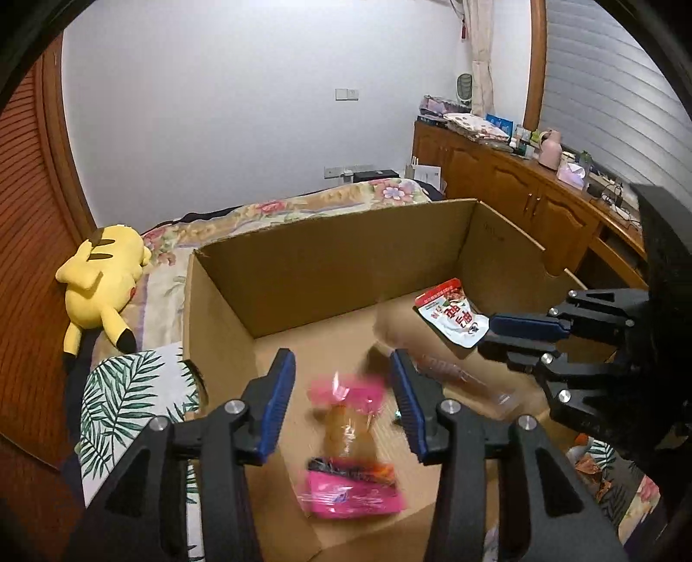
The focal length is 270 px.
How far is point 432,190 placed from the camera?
4.118 ft

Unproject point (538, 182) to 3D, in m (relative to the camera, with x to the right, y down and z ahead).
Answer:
(1.021, -0.550, 1.039)

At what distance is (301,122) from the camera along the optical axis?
154.7 cm

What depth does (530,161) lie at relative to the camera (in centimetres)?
117.7

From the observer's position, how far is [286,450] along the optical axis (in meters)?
0.196

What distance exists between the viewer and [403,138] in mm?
1884

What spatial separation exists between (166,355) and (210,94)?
1676 mm

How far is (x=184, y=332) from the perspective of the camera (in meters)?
0.133

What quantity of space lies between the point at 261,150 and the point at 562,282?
72.18 inches

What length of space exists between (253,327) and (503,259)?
283 mm

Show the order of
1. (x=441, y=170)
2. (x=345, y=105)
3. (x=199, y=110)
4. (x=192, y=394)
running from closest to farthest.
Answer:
(x=192, y=394) → (x=199, y=110) → (x=345, y=105) → (x=441, y=170)

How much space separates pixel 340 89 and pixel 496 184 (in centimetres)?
120.6

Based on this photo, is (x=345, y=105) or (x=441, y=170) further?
(x=441, y=170)

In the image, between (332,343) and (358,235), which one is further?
(332,343)

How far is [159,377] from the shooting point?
0.230 metres

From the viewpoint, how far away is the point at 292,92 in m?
1.367

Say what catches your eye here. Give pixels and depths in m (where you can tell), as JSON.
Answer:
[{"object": "yellow plush toy", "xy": [100, 281]}, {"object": "leaf-patterned cloth", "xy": [129, 389], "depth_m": 0.212}, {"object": "open cardboard box", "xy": [346, 268], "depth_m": 0.266}, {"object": "red-and-white pouch", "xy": [452, 313], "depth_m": 0.295}, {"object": "brown snack", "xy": [346, 453]}]

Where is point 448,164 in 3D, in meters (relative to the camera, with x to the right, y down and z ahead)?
(0.749, -0.880, 1.656)
